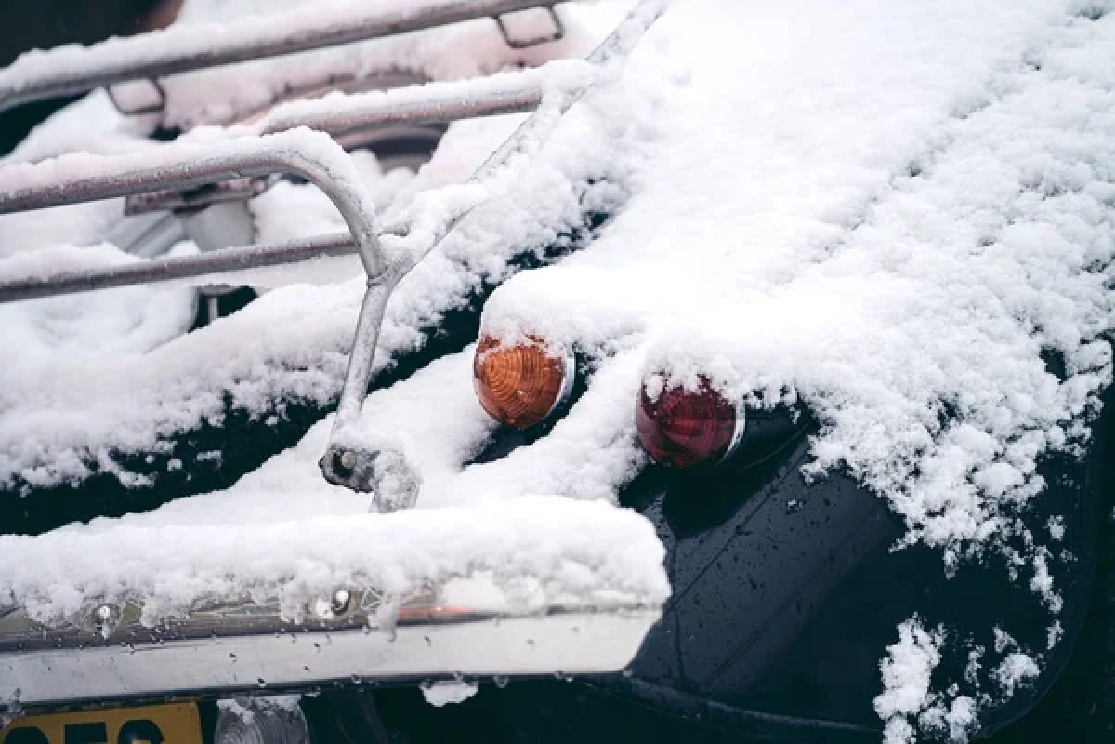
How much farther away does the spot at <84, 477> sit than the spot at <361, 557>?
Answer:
29.1 centimeters
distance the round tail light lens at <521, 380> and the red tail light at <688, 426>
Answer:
13.0 centimeters
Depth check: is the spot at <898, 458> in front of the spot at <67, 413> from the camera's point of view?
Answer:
yes
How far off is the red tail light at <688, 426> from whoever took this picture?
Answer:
88.7 centimeters
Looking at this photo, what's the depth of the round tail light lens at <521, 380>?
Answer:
95.5 centimeters
